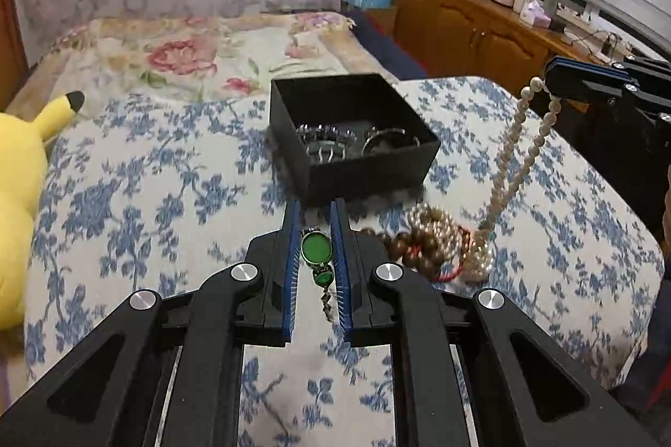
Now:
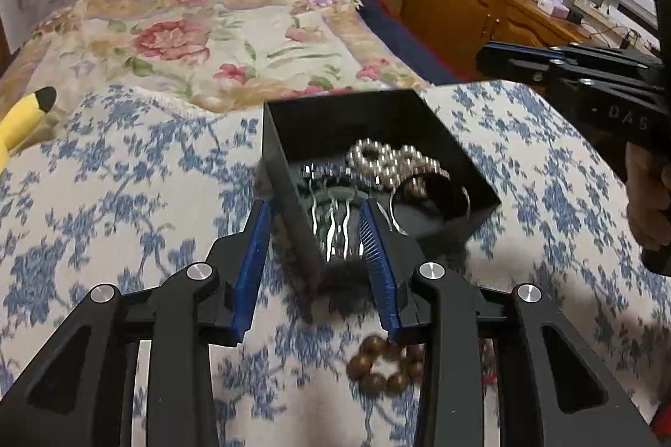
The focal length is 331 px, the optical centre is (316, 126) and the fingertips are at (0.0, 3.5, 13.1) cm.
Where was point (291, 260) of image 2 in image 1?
[290, 184]
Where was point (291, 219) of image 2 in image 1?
[291, 158]
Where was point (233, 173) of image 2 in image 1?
[248, 134]
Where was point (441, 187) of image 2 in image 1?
[399, 137]
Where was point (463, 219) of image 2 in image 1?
[408, 147]
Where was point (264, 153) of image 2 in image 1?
[271, 121]
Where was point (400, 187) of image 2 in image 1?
[370, 140]
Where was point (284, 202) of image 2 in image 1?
[287, 149]
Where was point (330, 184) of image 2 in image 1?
[320, 138]
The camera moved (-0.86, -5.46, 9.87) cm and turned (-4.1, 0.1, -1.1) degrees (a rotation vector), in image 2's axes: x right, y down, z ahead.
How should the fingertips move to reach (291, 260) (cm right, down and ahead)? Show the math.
Same point in image 1: (290, 184)
Lens distortion: small
Without the rotation = (290, 184) rotated by (4.1, -0.1, 1.1) degrees = (289, 159)
Parallax in y = 159 - 260 = -101 px
Pixels from centre = 159 - 126 = 33 px
Depth = (focal length × move down - pixels from centre × move ahead) / parallax = (331 × (-5.46) - 33 × 9.87) / (-101) = (-1807.26 - 325.71) / (-101) = -2132.97 / (-101) = 21.1 cm
Right of the camera ≈ -1.7 cm
Down from the camera ≈ 9.1 cm
Offset = (right, down, depth) - fingertips = (-1.7, 9.1, 21.1) - (0.0, 3.5, 13.1) = (-1.7, 5.6, 8.0) cm
Between the fingers? no
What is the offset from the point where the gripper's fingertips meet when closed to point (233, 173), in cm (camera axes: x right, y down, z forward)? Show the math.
Same point in image 1: (248, 134)
Lens distortion: small
Without the rotation = (248, 134) rotated by (4.1, -0.1, 1.1) degrees = (247, 109)
Parallax in y = 109 - 173 = -64 px
Pixels from centre = 109 - 126 = -17 px
Depth = (focal length × move down - pixels from centre × move ahead) / parallax = (331 × (-5.46) - (-17) × 9.87) / (-64) = (-1807.26 - (-167.79)) / (-64) = -1639.47 / (-64) = 25.6 cm
Right of the camera ≈ -6.6 cm
Down from the camera ≈ 3.7 cm
Offset = (right, down, depth) - fingertips = (-6.6, 3.7, 25.6) - (0.0, 3.5, 13.1) = (-6.6, 0.2, 12.5) cm
Between the fingers? no
